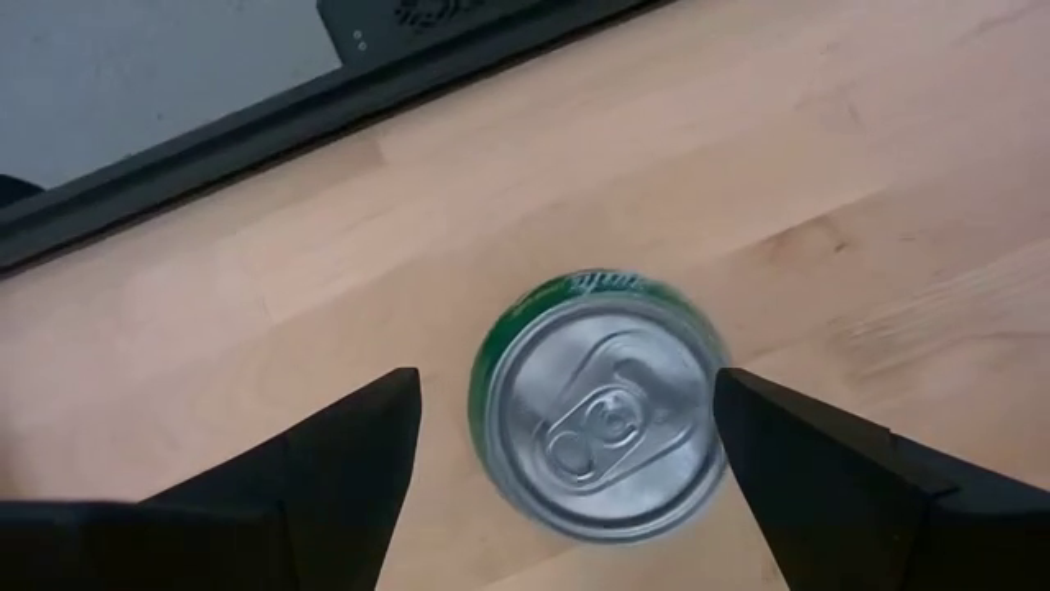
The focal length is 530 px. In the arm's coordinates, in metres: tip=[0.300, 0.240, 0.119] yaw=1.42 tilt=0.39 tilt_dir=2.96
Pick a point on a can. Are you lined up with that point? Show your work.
Can: pixel (602, 355)
Where the gripper would land: (577, 391)
Gap right in the image ~ 0.005 m
Gap up in the image ~ 0.008 m
Image right, in the arm's axes = (cos(yaw), sin(yaw)) = (cos(1.42), sin(1.42)) = (0.150, 0.989)
Image up, in the arm's axes = (-sin(yaw), cos(yaw)) = (-0.989, 0.150)
Move = gap right * image right + gap up * image up = 0.005 * (0.150, 0.989) + 0.008 * (-0.989, 0.150) = (-0.007, 0.006) m
New position = tip + move = (0.300, 0.240) + (-0.007, 0.006) = (0.293, 0.246) m
Length of the move = sqrt((-0.007)**2 + 0.006**2) = 0.009 m
Lined up (within 0.02 m)? 0.009 < 0.02, so yes
